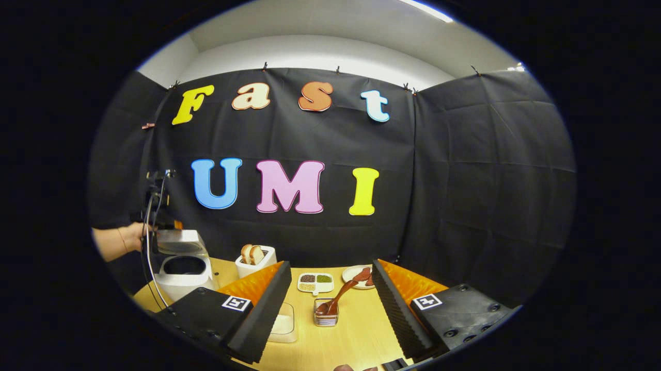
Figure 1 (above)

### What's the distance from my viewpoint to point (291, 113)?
829 millimeters

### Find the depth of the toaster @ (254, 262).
549 millimeters

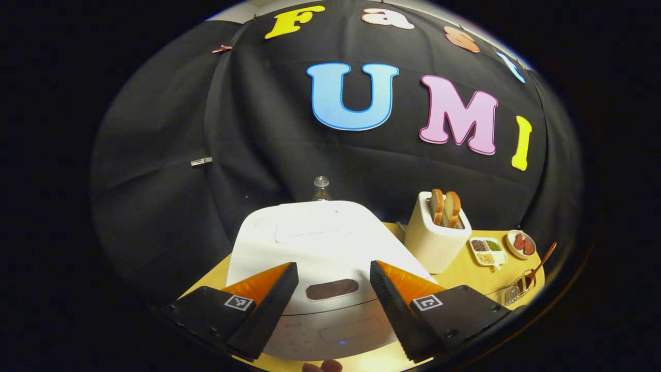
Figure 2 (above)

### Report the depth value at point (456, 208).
260 millimeters

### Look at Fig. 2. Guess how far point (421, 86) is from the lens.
397 millimeters

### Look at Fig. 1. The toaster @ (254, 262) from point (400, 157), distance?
1022 millimeters

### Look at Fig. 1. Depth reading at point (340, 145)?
897 millimeters

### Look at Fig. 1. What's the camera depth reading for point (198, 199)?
699 millimeters

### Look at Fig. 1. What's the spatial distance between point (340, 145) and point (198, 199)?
883 millimeters

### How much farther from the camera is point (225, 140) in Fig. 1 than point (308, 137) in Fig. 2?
194 millimeters

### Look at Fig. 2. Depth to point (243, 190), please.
691 millimeters

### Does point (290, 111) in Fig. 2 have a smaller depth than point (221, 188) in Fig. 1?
yes

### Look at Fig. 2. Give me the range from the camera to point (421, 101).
421 millimeters

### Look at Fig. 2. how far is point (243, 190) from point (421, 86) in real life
876 millimeters

